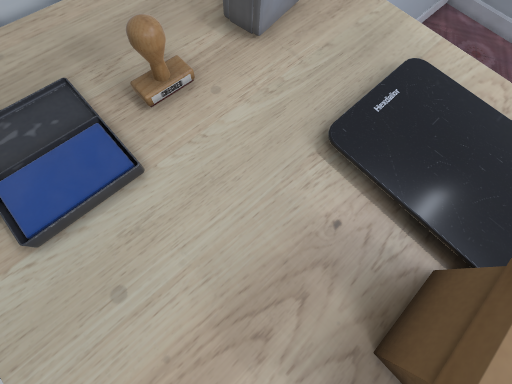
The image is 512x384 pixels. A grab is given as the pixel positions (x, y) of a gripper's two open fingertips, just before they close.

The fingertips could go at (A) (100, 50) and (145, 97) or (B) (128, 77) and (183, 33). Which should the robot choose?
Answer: B

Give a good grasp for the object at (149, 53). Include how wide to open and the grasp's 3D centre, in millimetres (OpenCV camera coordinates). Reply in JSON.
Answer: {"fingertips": [[110, 56], [194, 50]], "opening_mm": 76, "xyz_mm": [-95, -129, 226]}

